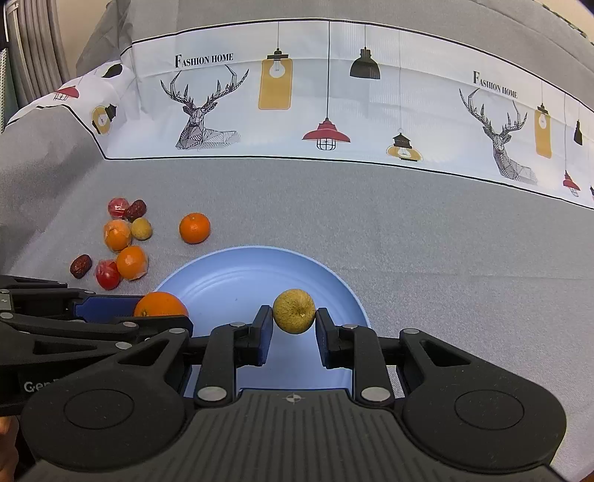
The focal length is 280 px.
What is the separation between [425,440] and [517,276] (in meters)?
0.341

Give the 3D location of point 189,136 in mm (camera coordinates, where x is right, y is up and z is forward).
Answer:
(-200, 212, 468)

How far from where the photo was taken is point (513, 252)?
0.961ft

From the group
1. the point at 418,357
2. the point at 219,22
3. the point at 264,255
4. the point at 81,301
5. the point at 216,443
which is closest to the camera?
the point at 216,443

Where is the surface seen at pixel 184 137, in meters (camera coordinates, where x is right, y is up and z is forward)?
(-0.209, 0.213, 0.469)

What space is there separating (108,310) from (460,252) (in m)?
0.354

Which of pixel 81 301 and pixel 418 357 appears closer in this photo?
pixel 418 357

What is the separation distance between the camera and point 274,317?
144 mm

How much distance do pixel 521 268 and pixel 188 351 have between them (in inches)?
14.96

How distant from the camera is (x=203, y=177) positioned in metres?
0.395

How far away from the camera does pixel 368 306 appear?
0.831 feet

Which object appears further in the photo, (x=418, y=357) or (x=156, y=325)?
(x=156, y=325)

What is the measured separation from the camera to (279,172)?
401 millimetres

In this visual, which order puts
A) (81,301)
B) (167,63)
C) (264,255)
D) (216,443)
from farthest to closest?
(167,63), (264,255), (81,301), (216,443)

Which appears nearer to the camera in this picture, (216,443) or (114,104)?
(216,443)

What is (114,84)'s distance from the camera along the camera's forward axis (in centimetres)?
42.4

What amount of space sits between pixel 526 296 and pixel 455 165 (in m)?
0.271

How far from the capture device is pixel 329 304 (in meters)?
0.243

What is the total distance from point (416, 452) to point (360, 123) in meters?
0.505

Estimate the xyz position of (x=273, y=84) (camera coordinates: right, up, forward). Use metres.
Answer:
(-0.041, 0.311, 0.459)

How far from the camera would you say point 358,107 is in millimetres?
453

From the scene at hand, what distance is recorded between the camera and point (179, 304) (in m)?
0.165

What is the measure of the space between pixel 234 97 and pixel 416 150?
1.158 ft
